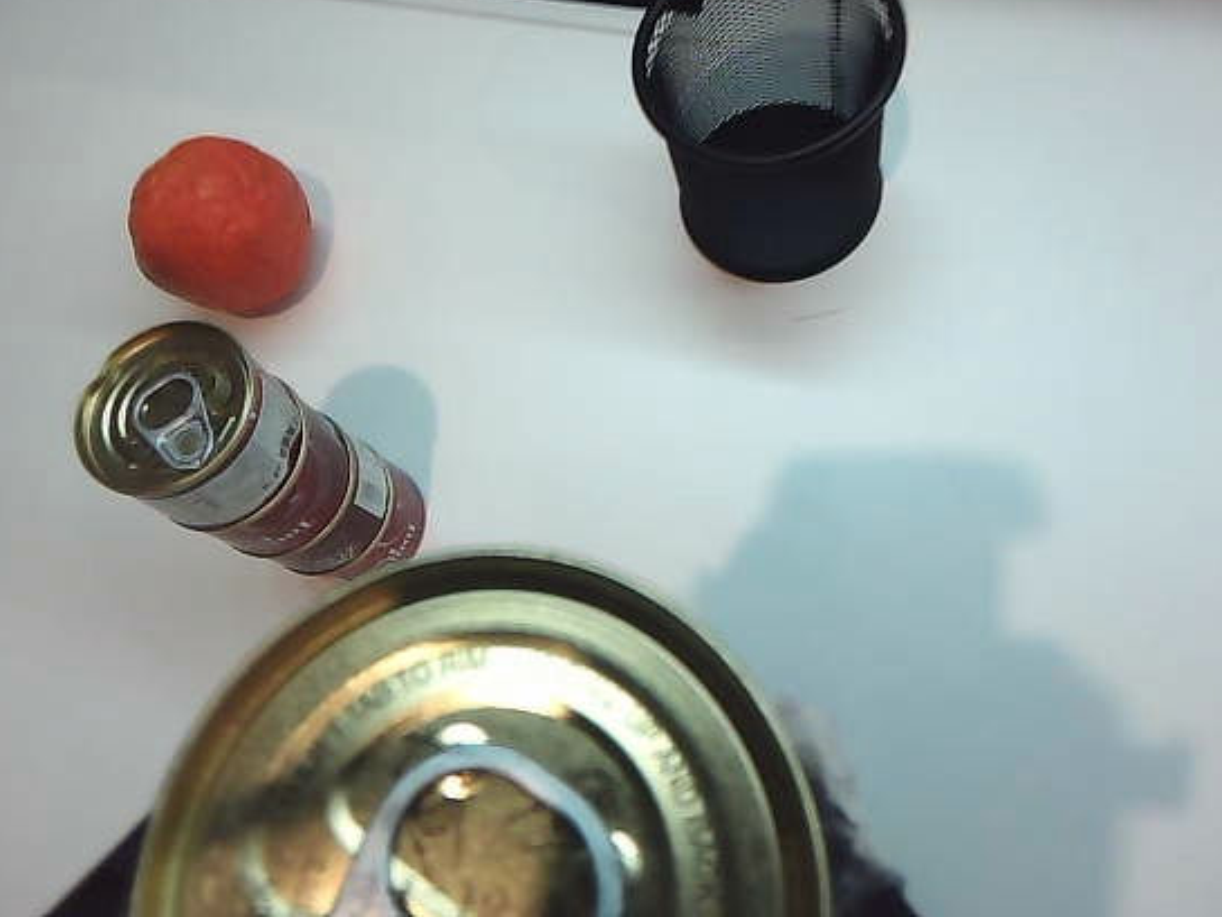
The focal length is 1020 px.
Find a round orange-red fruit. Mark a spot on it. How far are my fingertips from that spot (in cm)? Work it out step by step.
Where the fingertips would meet: pixel (502, 772), depth ≈ 9.6 cm
Round orange-red fruit: pixel (218, 220), depth ≈ 41.5 cm
Forward = object depth - fingertip depth = 41.5 - 9.6 = 31.9 cm
Right of the fingertips ≈ -14.5 cm
Down from the fingertips ≈ -10.0 cm
Total distance = sqrt(forward^2 + right^2 + down^2) = sqrt(31.9^2 + (-14.5)^2 + (-10.0)^2) = 36.4 cm
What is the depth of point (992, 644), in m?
0.36
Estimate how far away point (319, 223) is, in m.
0.48
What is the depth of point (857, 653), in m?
0.37
